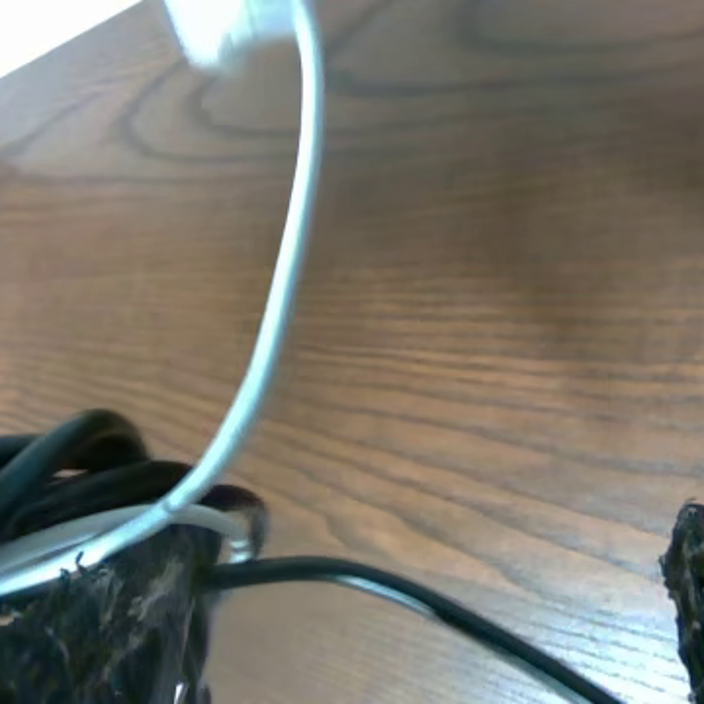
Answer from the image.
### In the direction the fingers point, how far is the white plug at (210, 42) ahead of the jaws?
Measured along the approach axis, the fingertips are short of the white plug at (210, 42) by 37.4 cm.

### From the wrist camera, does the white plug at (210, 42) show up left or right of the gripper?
Relative to the end effector, the white plug at (210, 42) falls on the left.

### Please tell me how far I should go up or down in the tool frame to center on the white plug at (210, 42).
In the end effector's frame, the vertical correction needed to align with the white plug at (210, 42) is 8.2 cm up.

